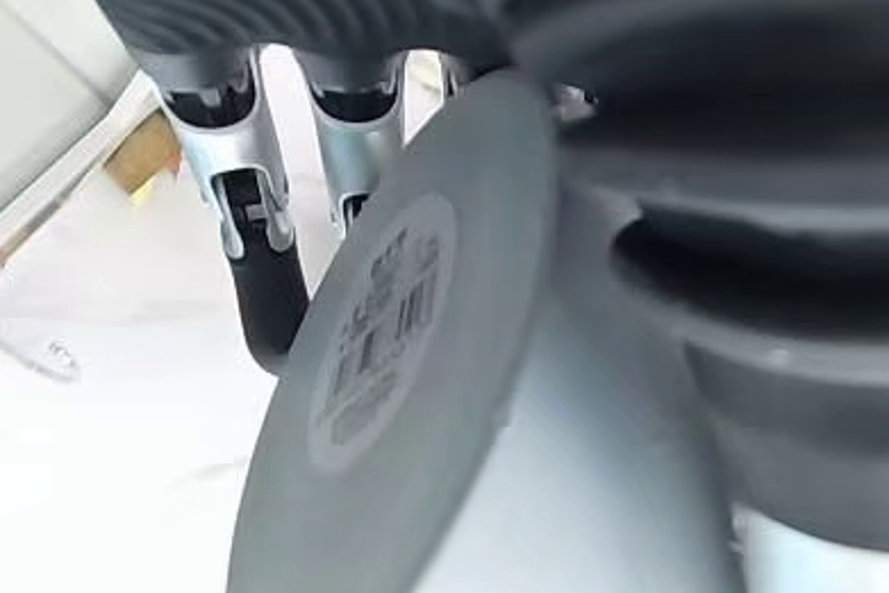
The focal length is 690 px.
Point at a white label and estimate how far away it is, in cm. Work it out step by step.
Pixel: (394, 298)
Edges: (326, 471), (439, 196)
Apparent size = √((439 − 326)² + (471 − 196)²) = 297 px
Real size ≈ 4.4 cm
Depth = focal length × real size / apparent size = 690 × 4.4 / 297 = 10.2 cm
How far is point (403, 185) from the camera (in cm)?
11.8
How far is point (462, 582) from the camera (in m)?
0.07
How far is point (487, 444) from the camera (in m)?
0.07
